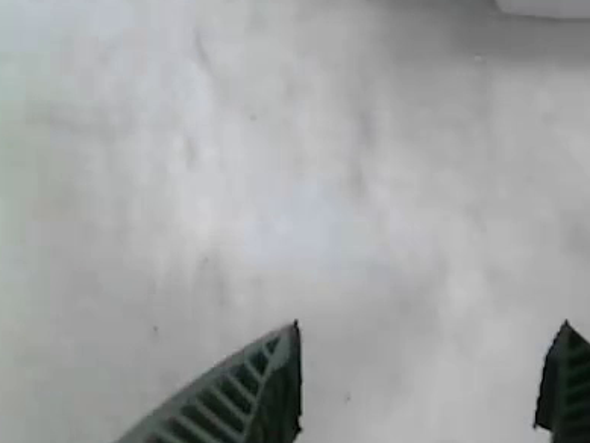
Prompt: What is the depth value of the spot at pixel 563,134? Round it.
Response: 14 centimetres.

Prompt: Which has the larger distance to the camera, the spot at pixel 11,128 or the spot at pixel 408,82?
Response: The spot at pixel 11,128.

Prompt: Checking: how far is the spot at pixel 82,302 from my camera right now? Round it.
Response: 17 centimetres.

Prompt: how far away is the spot at pixel 275,263 from the camera in this shot
Round it.
Response: 16 centimetres.

Prompt: What depth does the camera see the spot at pixel 305,84 at? Round it.
Response: 16 centimetres.

Prompt: how far away is the spot at pixel 305,84 from the spot at pixel 275,263
Round it.
Response: 4 centimetres.

Prompt: Kindly provide the distance between the spot at pixel 563,134 and the spot at pixel 82,302. Round it.
Response: 12 centimetres.

